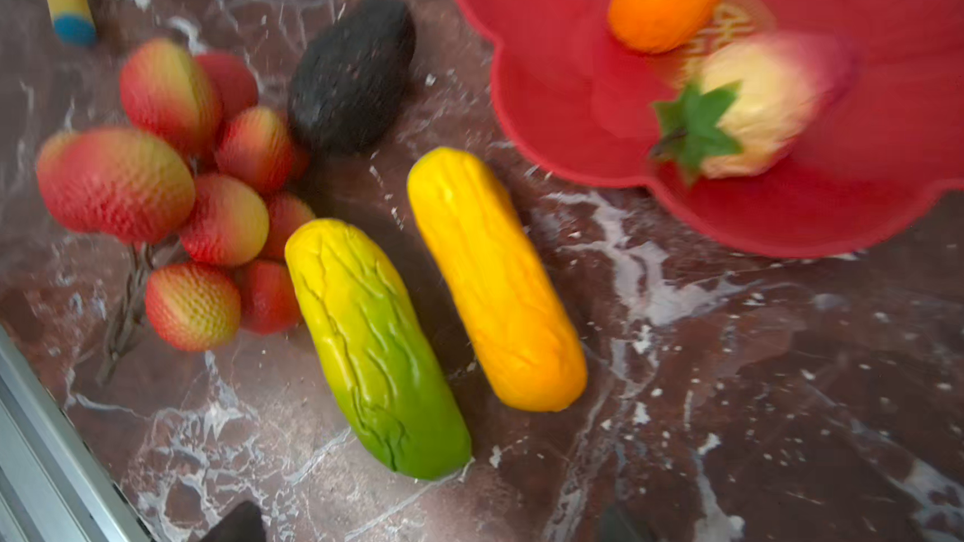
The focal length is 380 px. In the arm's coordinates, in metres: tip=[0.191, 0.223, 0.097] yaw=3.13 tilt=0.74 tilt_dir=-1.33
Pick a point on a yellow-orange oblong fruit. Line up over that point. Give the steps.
Yellow-orange oblong fruit: at (513, 313)
Where the gripper would land: (459, 469)
Gap right in the image ~ 0.025 m
Gap up in the image ~ 0.058 m
Image right, in the arm's axes = (cos(yaw), sin(yaw)) = (cos(3.13), sin(3.13)) = (-1.000, 0.012)
Image up, in the arm's axes = (-sin(yaw), cos(yaw)) = (-0.012, -1.000)
Move = gap right * image right + gap up * image up = 0.025 * (-1.000, 0.012) + 0.058 * (-0.012, -1.000) = (-0.026, -0.058) m
Goal = tip + move = (0.191, 0.223) + (-0.026, -0.058) = (0.165, 0.165) m
Distance to move = sqrt((-0.026)**2 + (-0.058)**2) = 0.064 m
Already lined up (within 0.02 m)? 0.064 >= 0.02, so no
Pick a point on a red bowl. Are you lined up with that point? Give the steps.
Red bowl: at (874, 162)
Where the gripper would land: (459, 469)
Gap right in the image ~ 0.170 m
Gap up in the image ~ 0.113 m
Image right, in the arm's axes = (cos(yaw), sin(yaw)) = (cos(3.13), sin(3.13)) = (-1.000, 0.012)
Image up, in the arm's axes = (-sin(yaw), cos(yaw)) = (-0.012, -1.000)
Move = gap right * image right + gap up * image up = 0.170 * (-1.000, 0.012) + 0.113 * (-0.012, -1.000) = (-0.171, -0.111) m
Goal = tip + move = (0.191, 0.223) + (-0.171, -0.111) = (0.020, 0.112) m
Distance to move = sqrt((-0.171)**2 + (-0.111)**2) = 0.204 m
Lined up (within 0.02 m)? 0.204 >= 0.02, so no
